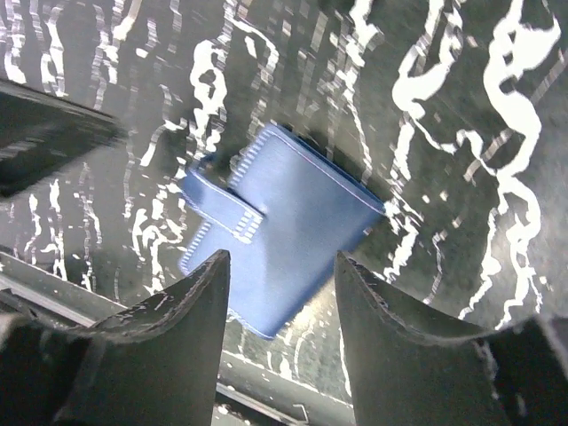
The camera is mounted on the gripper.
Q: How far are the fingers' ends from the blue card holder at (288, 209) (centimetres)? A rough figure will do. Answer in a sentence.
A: From the fingertips, the distance to the blue card holder comes to 4 cm.
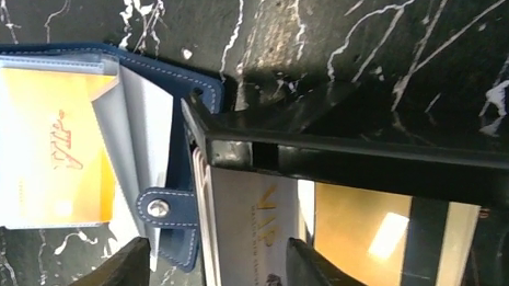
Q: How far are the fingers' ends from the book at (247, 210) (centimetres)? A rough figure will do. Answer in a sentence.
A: From the fingertips, the distance to the book at (247, 210) comes to 2 cm.
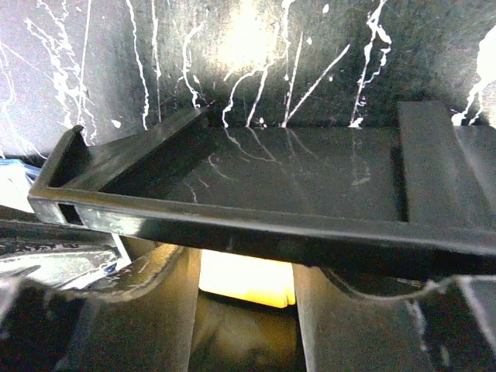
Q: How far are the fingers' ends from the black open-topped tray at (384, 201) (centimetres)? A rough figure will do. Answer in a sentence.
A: From the fingertips, the distance to the black open-topped tray comes to 8 cm.
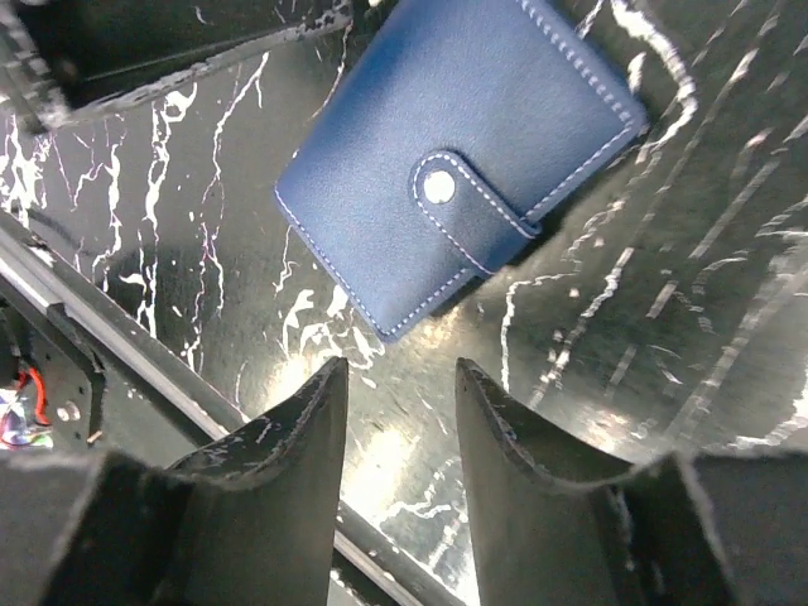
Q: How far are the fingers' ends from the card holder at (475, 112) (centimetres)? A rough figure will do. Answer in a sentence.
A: From the fingertips, the distance to the card holder comes to 8 cm.
